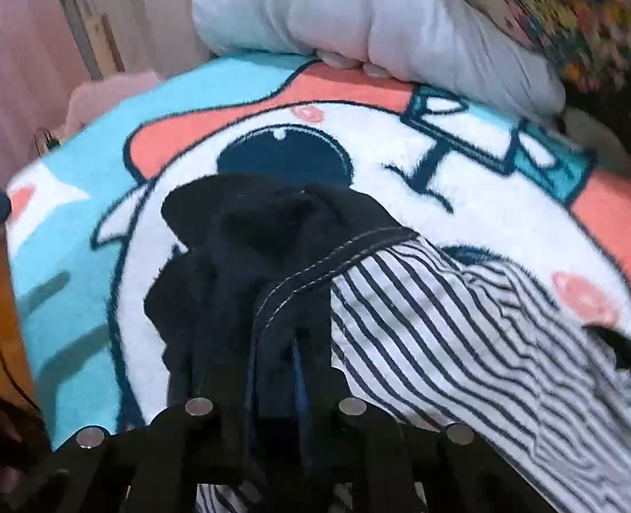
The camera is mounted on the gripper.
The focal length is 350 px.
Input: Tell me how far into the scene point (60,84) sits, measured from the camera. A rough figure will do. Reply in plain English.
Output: I'd say 121 cm.
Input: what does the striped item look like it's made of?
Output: It looks like soft woven or knit fabric.
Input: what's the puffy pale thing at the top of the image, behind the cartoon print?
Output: a pillow or folded bedding
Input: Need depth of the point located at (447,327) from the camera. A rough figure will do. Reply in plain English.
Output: About 11 cm from the camera.
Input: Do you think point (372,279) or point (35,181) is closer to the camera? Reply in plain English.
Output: Point (372,279) is closer.
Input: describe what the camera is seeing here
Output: A black gripper is over a black and striped garment lying on a bed with a cartoon-print blanket, with pillows behind it.
